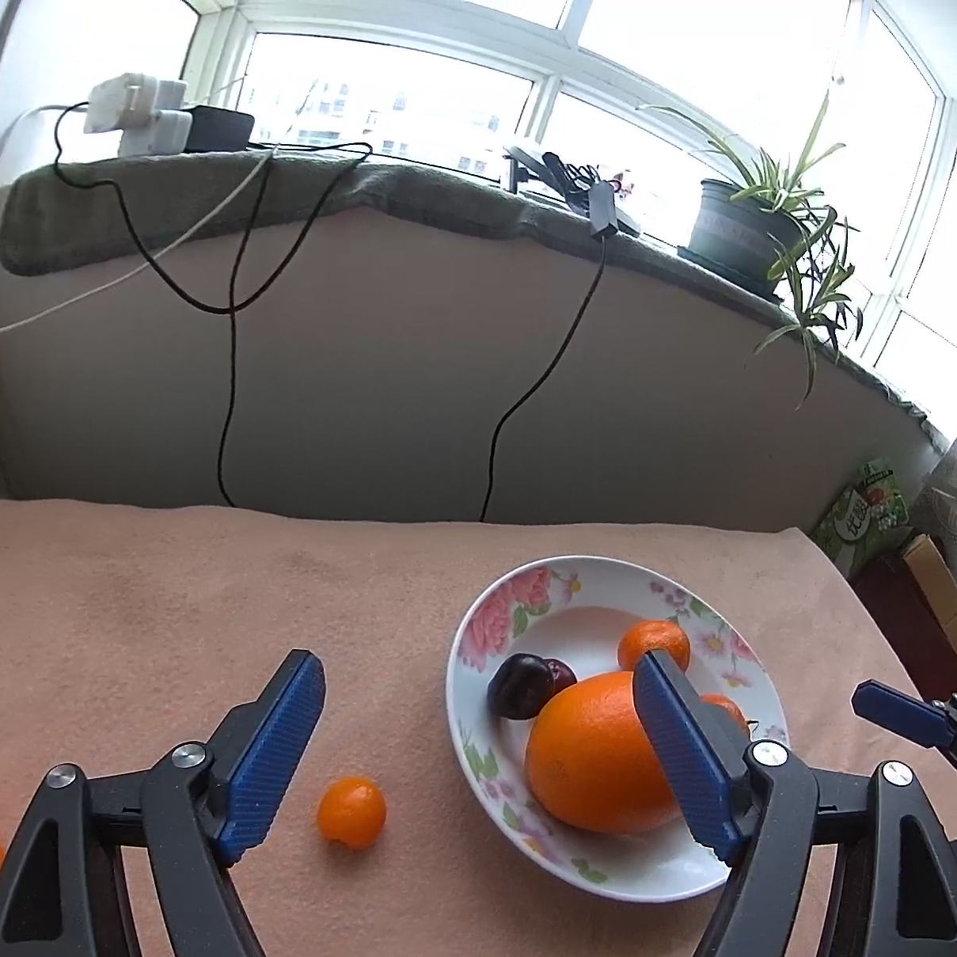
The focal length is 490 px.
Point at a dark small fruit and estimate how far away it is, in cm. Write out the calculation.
Position in the image: (521, 687)
Endpoints: (501, 717), (541, 658)
Size in pixels = √((541 - 501)² + (717 - 658)²) = 71 px
True size ≈ 2.9 cm
Depth = focal length · true size / size in pixels = 490 · 2.9 / 71 = 20.0 cm
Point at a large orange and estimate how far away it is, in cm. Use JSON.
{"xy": [591, 766], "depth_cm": 14.6}
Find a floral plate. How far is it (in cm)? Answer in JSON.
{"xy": [569, 609], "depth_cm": 25.0}
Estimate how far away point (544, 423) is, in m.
0.443
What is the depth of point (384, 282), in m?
0.320
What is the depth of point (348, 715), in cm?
19.1
